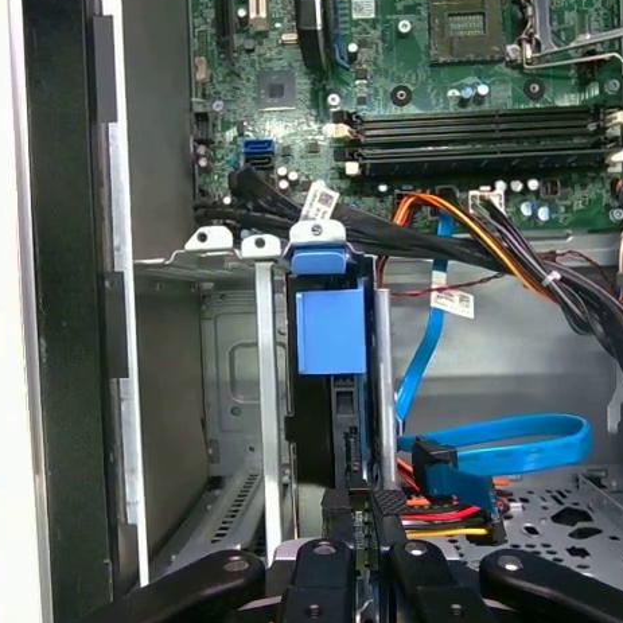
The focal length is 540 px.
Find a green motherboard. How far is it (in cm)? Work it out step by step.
Position in the image: (417, 67)
Edges: (193, 104), (620, 104)
Size in the image = 620 - 193 = 427 px
True size ≈ 24.1 cm
Depth = focal length × true size / size in the image = 540 × 24.1 / 427 = 30.5 cm
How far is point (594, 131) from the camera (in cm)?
28.9
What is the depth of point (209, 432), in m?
0.323
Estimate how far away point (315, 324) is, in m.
0.167
